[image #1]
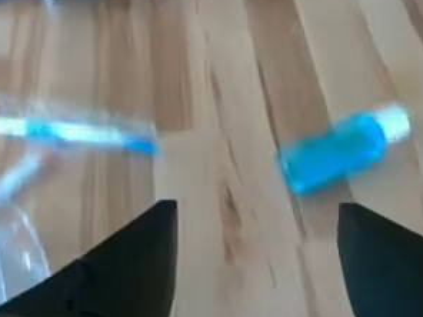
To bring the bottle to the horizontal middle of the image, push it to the left.
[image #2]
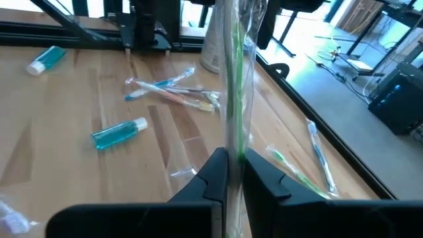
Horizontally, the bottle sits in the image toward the left.
